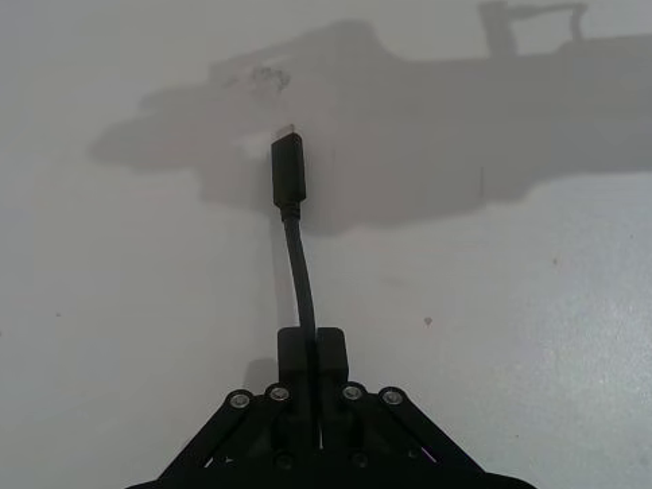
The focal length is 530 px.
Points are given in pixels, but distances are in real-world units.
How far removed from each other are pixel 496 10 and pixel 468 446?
18.5cm

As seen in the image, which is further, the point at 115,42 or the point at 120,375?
the point at 115,42

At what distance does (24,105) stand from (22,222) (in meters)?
0.059

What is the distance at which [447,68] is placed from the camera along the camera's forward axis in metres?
0.231

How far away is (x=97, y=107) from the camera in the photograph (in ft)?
0.747

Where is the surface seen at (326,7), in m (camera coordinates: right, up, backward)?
(0.000, 0.108, -0.247)

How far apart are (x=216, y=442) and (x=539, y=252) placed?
13.2 centimetres

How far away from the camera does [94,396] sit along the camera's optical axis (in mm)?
177

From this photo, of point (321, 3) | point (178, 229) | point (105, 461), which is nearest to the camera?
point (105, 461)

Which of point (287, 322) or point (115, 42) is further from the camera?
point (115, 42)

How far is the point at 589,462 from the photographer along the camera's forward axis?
16.8cm

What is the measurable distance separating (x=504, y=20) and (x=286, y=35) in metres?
0.095

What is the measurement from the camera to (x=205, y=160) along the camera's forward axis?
0.709 ft

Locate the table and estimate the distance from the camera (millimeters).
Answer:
(24, 288), 194 millimeters

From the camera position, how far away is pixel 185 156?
0.713 ft

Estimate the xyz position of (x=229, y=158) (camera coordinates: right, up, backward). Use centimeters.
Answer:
(-3.9, 3.5, -21.7)

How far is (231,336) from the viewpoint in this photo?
0.187 meters

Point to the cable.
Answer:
(299, 257)

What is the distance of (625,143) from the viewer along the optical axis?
8.38 inches
